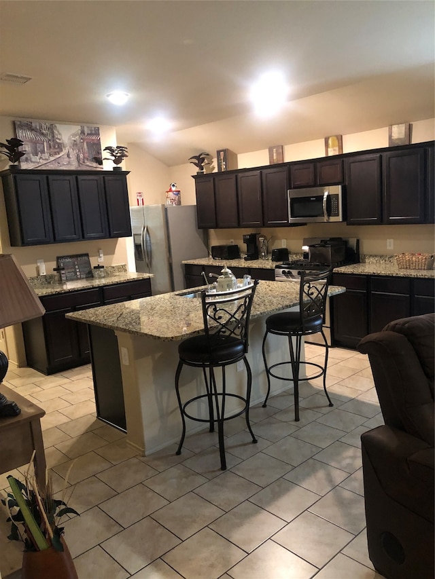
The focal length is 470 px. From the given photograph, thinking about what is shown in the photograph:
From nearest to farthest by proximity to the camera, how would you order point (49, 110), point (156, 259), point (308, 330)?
point (308, 330), point (49, 110), point (156, 259)

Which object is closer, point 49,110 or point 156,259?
point 49,110

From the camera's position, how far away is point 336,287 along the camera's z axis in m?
3.86

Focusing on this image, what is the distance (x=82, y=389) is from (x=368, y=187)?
11.6ft

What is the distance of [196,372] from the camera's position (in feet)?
11.0

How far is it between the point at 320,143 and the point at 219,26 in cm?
312

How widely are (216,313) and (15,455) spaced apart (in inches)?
57.9

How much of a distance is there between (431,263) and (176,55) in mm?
3068

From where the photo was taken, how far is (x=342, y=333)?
16.7 ft

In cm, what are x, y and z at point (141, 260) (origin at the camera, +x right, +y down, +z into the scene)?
(-112, -43, 692)

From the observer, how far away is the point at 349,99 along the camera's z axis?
464cm

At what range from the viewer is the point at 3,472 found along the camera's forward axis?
2141 mm

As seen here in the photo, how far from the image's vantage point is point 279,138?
591cm

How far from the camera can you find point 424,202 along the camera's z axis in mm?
4523

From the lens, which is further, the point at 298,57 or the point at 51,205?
the point at 51,205

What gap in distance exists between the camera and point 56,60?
10.5ft

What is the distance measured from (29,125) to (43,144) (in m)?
0.22

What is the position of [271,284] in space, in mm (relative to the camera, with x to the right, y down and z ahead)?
(486, -49, 4195)

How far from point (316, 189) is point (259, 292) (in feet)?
6.65

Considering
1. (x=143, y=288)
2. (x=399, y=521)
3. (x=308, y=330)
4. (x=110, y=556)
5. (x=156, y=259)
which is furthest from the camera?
(x=156, y=259)

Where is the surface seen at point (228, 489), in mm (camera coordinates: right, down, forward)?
(60, 1140, 2664)

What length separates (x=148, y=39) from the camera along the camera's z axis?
2.93 metres
